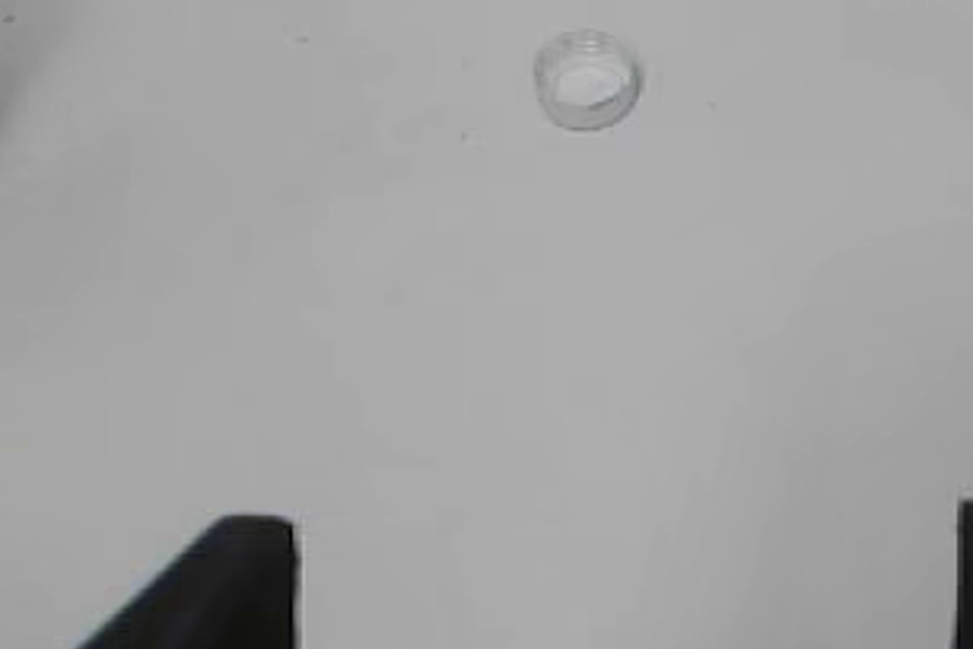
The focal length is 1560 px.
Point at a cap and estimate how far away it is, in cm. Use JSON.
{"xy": [586, 77], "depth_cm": 47.0}
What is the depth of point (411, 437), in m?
0.403
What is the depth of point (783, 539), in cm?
38.3
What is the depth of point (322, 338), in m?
0.421
